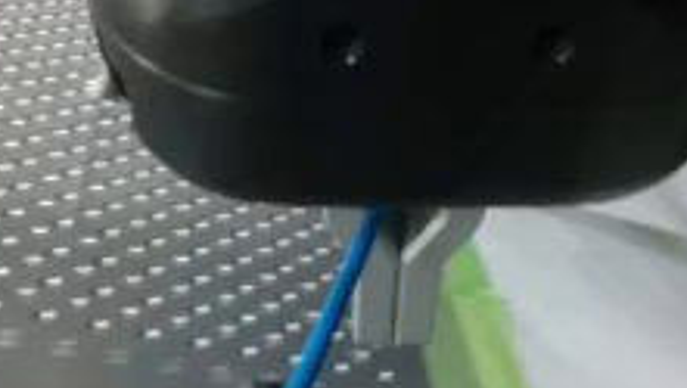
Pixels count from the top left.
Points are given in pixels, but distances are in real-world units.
From the spot at pixel (x=88, y=128) to the spot at pixel (x=69, y=66) it is 2.4 inches.
The spot at pixel (x=32, y=131) lies at roughly 17.6 inches from the camera.
In this photo, of the spot at pixel (x=240, y=355) and the spot at pixel (x=156, y=190), the one closer to the camera is the spot at pixel (x=240, y=355).
The distance separating the spot at pixel (x=240, y=355) and the spot at pixel (x=32, y=131) is roughly 6.3 inches.
The spot at pixel (x=79, y=72) appears at a camera distance of 20.1 inches.
